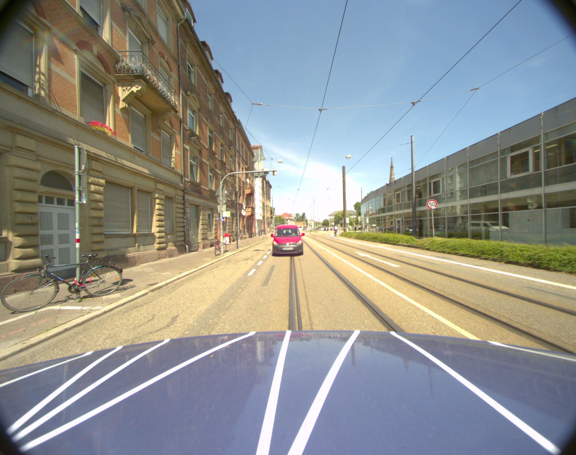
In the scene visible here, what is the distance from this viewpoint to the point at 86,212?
22.0ft

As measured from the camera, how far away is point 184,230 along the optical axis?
12.5 m

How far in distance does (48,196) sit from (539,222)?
68.9ft

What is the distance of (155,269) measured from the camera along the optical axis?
852 centimetres

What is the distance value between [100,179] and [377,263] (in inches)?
440

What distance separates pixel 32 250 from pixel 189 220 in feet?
28.8

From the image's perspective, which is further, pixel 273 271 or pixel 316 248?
pixel 316 248

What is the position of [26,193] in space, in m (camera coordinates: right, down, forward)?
(-6.60, -0.92, 5.08)

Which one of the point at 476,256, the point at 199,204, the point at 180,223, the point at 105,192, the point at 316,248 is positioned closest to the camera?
the point at 105,192

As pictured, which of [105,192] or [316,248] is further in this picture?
[316,248]

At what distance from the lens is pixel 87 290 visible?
14.9 ft

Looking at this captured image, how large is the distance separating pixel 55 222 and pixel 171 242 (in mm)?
5656

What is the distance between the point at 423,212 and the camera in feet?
70.0

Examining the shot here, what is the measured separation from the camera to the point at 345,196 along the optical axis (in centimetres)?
3687

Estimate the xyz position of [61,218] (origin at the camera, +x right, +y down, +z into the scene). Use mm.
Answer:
(-7016, -355, 6235)

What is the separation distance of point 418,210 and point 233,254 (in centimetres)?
1895

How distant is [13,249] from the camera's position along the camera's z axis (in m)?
4.85

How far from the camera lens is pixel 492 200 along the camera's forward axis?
43.0 ft

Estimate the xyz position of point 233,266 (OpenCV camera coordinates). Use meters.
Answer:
(-2.59, 1.70, 9.40)

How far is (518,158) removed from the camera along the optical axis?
1393cm

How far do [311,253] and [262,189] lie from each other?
3270 centimetres

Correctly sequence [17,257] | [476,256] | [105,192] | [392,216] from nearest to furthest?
[17,257], [105,192], [476,256], [392,216]

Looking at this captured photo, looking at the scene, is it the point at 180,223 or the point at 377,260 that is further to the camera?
the point at 180,223
